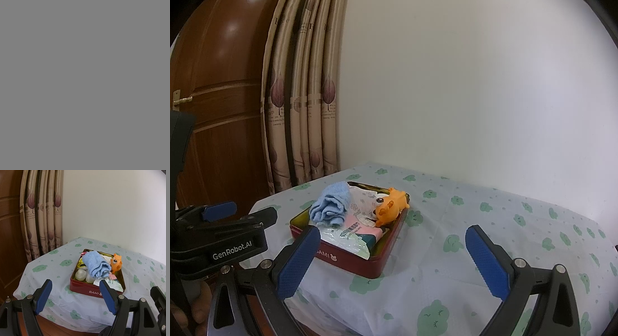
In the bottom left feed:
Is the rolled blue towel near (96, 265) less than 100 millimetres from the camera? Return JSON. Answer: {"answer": false}
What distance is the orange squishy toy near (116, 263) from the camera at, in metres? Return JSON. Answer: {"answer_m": 0.288}
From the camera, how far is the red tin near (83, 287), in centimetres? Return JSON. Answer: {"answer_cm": 22.9}
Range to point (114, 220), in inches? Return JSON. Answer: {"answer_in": 23.8}
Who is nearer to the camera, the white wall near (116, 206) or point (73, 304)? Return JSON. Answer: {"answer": "point (73, 304)"}
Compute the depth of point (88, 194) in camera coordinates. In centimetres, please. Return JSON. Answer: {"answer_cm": 58.6}
